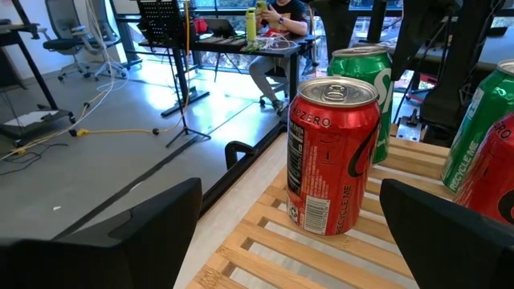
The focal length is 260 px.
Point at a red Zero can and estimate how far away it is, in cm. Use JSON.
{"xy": [334, 111], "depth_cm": 17.3}
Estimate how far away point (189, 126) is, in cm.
266.0
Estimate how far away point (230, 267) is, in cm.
20.3
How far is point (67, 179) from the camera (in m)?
2.00
